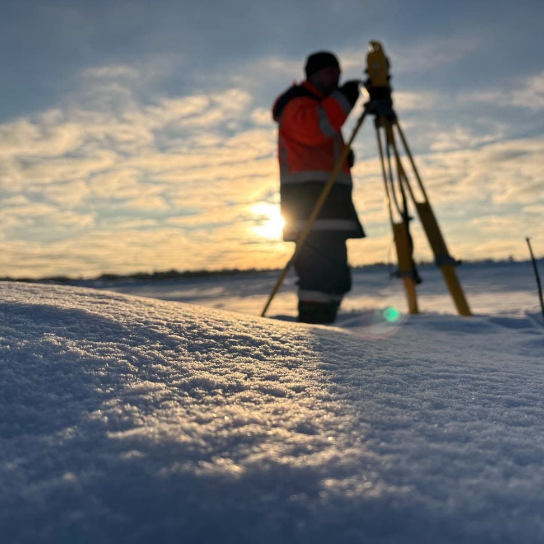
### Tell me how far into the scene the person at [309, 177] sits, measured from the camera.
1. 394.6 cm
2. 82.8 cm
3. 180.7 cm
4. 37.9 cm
1.

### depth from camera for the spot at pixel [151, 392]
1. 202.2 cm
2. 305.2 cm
1.

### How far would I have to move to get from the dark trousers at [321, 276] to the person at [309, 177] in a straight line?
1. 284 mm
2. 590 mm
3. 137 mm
2.

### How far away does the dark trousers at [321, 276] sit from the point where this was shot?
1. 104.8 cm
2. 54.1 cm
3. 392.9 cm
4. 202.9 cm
3.

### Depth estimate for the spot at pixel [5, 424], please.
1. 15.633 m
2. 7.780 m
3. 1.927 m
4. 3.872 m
3.

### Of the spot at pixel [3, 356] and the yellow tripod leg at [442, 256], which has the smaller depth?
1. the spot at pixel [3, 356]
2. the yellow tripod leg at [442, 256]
1.

